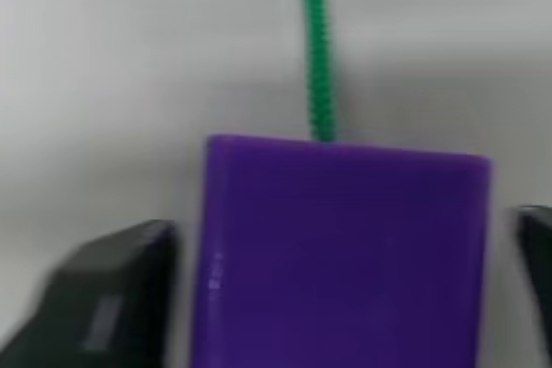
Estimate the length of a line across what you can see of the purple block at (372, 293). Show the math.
Physical size ≈ 2.9 cm
Opposite edges: (198, 280), (479, 302)
Size in the image = √((479 − 198)² + (302 − 280)²) = 282 px
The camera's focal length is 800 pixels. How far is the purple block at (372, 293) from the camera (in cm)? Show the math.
Depth = focal length × physical size / size in the image = 800 × 2.9 / 282 = 8.2 cm
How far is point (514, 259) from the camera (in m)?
0.102
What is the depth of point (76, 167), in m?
0.104
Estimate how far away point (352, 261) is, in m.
0.081
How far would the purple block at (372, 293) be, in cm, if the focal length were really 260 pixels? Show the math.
Depth = focal length × physical size / size in the image = 260 × 2.9 / 282 = 2.7 cm
